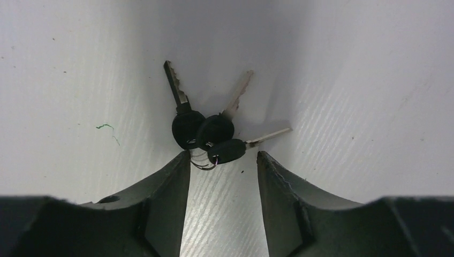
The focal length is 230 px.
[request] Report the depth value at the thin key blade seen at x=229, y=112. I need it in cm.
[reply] Approx. 14.1 cm
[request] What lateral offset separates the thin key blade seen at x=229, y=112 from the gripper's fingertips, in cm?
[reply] 0.4 cm to the right
